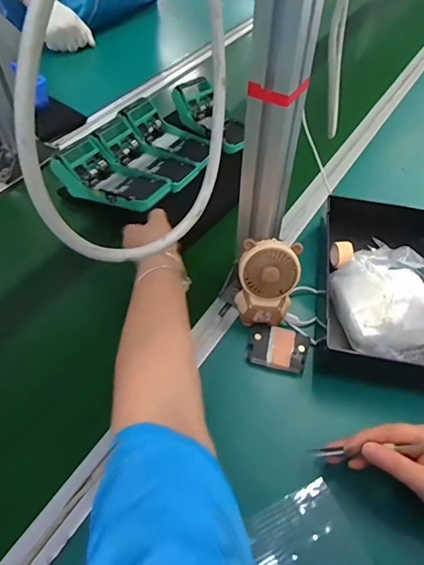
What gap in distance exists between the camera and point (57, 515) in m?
0.370

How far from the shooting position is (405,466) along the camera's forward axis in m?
0.366

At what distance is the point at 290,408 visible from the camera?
0.468 metres

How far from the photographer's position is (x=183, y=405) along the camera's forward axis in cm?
33.4

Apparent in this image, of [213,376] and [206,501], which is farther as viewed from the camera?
[213,376]

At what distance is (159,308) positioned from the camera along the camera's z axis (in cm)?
38.7

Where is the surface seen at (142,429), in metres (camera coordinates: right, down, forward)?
(-0.049, 0.103, 0.291)

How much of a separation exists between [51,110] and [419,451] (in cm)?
82.5

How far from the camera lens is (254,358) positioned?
47.4 centimetres

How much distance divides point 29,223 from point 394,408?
0.661 meters

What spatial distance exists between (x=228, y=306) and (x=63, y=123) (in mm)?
521

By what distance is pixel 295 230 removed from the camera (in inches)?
24.51

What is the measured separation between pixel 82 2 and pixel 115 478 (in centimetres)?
109.8

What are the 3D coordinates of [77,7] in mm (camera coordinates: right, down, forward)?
(-320, -657, 986)

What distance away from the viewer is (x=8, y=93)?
620mm

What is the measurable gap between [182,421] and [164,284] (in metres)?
0.146

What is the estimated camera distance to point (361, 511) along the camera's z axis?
1.306 feet

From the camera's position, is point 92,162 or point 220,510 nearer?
point 220,510

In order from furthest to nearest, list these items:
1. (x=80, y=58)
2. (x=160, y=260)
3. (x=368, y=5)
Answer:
(x=368, y=5) → (x=80, y=58) → (x=160, y=260)

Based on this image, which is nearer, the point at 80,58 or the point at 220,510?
the point at 220,510

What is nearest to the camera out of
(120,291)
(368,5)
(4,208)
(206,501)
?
(206,501)

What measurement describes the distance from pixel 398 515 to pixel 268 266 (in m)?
0.277

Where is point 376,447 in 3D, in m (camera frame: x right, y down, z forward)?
(0.149, 0.149, 0.375)
